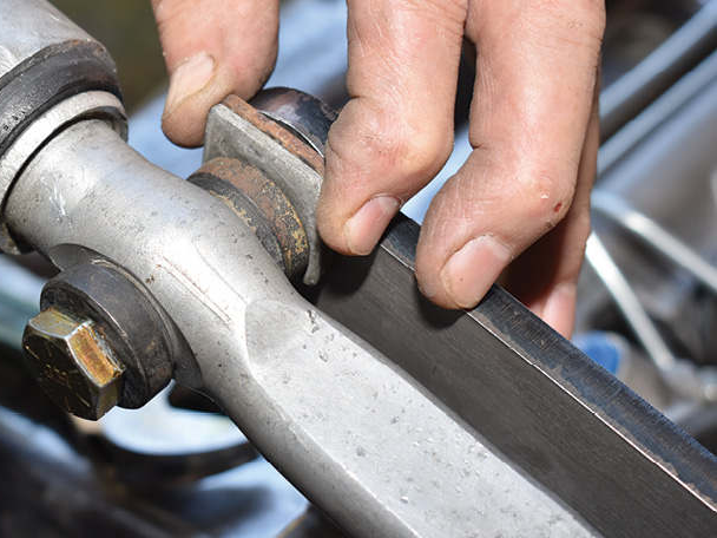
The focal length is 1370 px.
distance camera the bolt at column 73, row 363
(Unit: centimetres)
21.6

